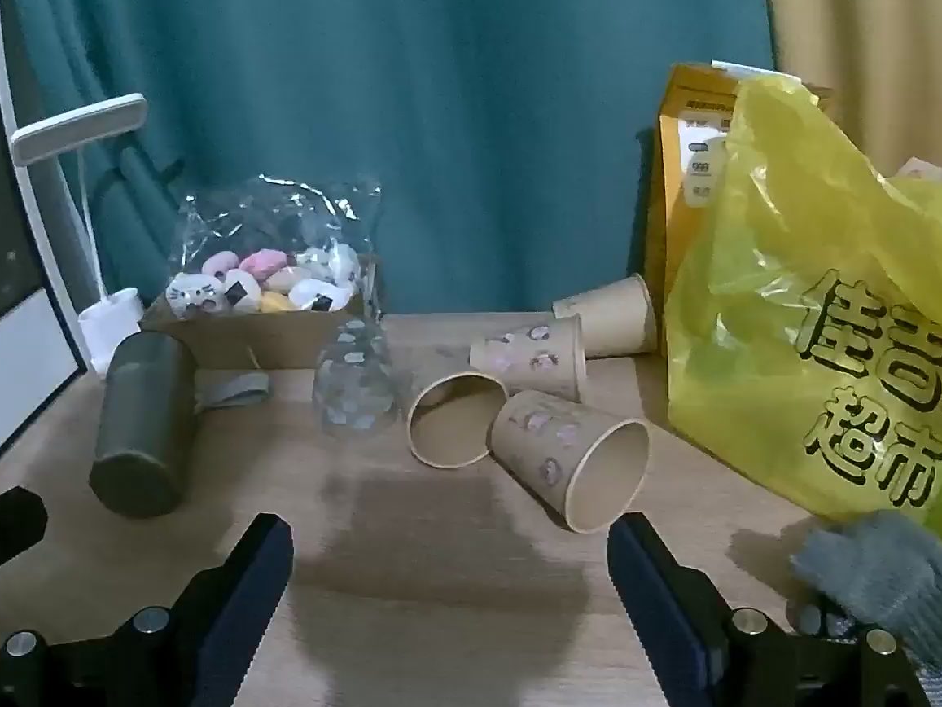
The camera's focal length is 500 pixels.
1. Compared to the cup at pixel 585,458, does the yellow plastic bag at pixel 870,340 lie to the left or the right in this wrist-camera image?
right
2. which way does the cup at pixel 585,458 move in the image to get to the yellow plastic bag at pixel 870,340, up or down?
up
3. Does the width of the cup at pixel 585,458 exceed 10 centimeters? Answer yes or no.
No
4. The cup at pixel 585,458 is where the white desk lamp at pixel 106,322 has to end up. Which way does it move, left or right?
right
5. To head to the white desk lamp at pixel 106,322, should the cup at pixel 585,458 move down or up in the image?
up
